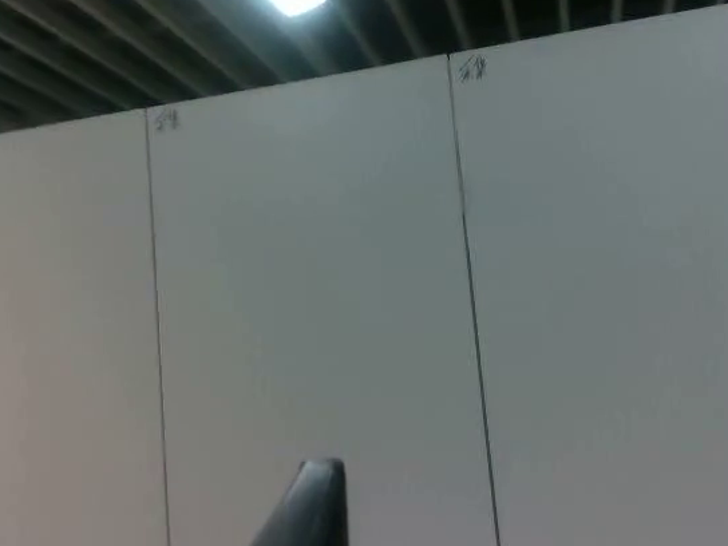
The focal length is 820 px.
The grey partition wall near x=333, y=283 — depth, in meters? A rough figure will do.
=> Estimated at 0.88 meters.
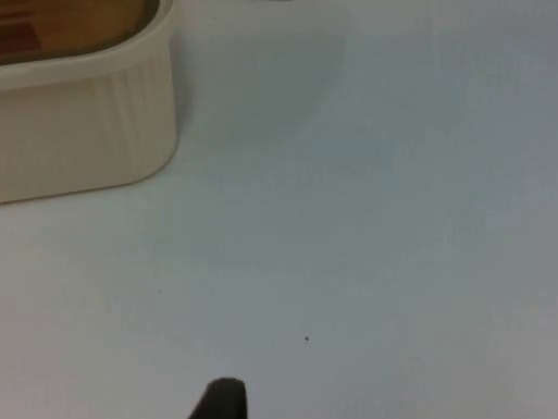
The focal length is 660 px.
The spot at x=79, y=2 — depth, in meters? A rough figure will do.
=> Estimated at 0.44 meters.
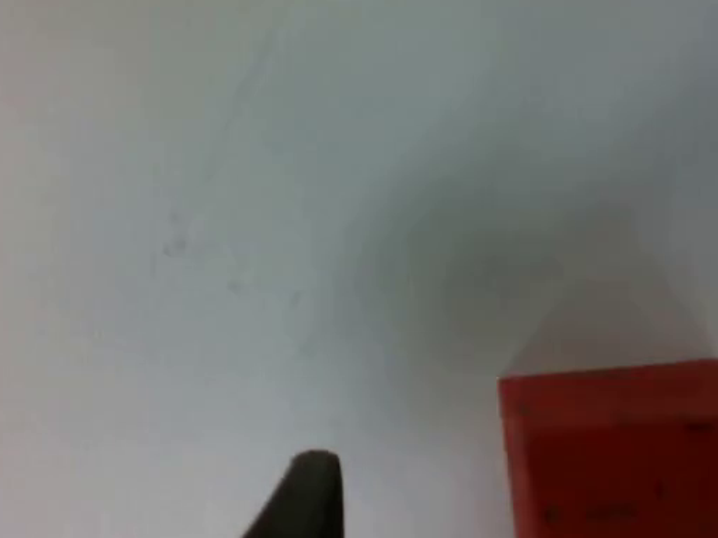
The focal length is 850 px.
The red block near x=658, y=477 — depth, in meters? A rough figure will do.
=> Estimated at 0.13 meters.
